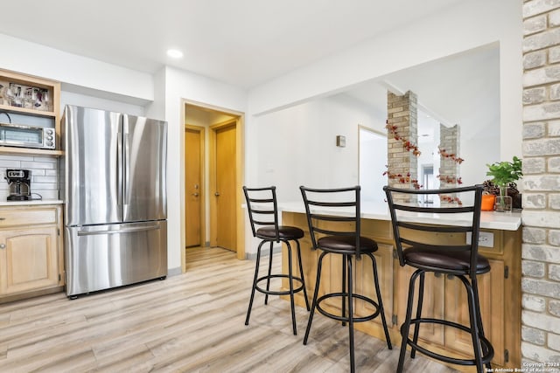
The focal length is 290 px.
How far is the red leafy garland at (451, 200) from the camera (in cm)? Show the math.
Endpoints: (440, 198), (461, 201)
True size ≈ 31.1 cm
Size in pixels = √((461 - 440)² + (201 - 198)²) = 21 px
Distance from the camera = focal length × true size / size in pixels = 290 × 31.1 / 21 = 429.5 cm
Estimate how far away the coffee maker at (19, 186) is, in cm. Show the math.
Endpoints: (18, 168), (18, 200)
True size ≈ 33.0 cm
Size in pixels = 200 - 168 = 32 px
Distance from the camera = focal length × true size / size in pixels = 290 × 33.0 / 32 = 299.1 cm
